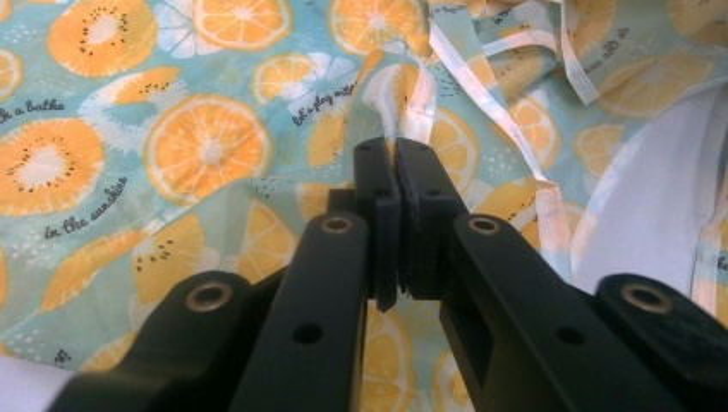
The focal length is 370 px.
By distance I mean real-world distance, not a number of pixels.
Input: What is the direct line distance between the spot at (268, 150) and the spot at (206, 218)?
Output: approximately 4.4 cm
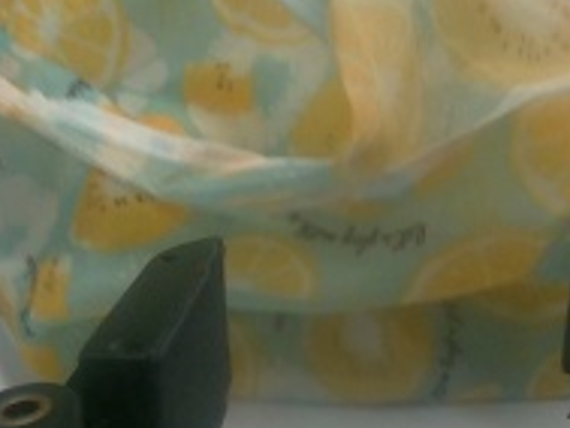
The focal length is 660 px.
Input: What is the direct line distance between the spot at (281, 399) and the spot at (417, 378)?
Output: approximately 4.9 cm
